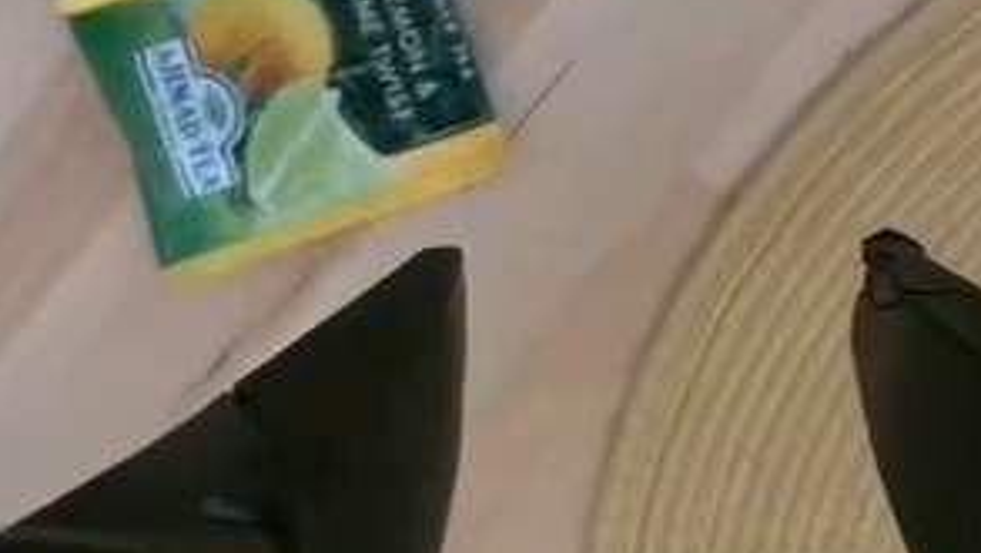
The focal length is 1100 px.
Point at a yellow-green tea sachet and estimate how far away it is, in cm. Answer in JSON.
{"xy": [289, 62], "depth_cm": 22.4}
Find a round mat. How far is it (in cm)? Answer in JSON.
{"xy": [801, 497], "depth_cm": 23.7}
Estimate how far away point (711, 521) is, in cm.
23.6
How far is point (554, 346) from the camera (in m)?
0.234
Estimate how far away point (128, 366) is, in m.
0.228
